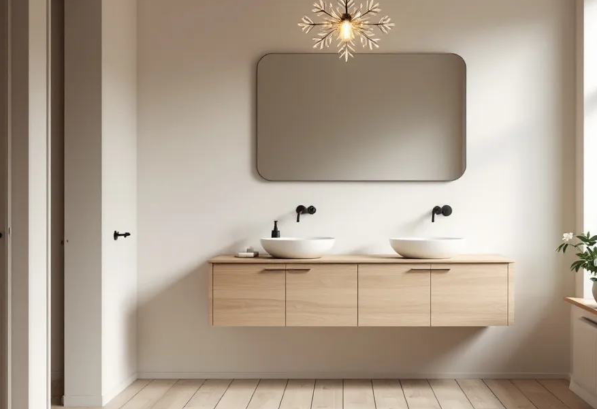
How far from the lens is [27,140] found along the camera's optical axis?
3.16m

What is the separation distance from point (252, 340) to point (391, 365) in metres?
0.93

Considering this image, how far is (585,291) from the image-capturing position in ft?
14.5

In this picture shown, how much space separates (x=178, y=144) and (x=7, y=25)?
1719mm

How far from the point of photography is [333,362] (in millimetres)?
4716

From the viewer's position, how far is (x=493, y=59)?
471 centimetres

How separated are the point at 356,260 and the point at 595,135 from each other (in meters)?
1.70

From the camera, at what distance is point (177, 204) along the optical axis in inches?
187

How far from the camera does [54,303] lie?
15.4ft

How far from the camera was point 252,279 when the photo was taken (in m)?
4.28

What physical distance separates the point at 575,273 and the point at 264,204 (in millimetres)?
2062

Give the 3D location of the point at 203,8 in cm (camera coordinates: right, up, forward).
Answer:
(-63, 130, 474)

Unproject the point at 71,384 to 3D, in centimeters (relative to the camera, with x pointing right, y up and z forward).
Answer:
(-130, -103, 410)

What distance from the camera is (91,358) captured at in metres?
4.09

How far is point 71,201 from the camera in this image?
4.05 meters

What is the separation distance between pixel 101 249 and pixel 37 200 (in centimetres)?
84

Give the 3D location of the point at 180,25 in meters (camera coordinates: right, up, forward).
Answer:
(-0.79, 1.19, 4.75)

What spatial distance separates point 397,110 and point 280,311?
5.00 ft
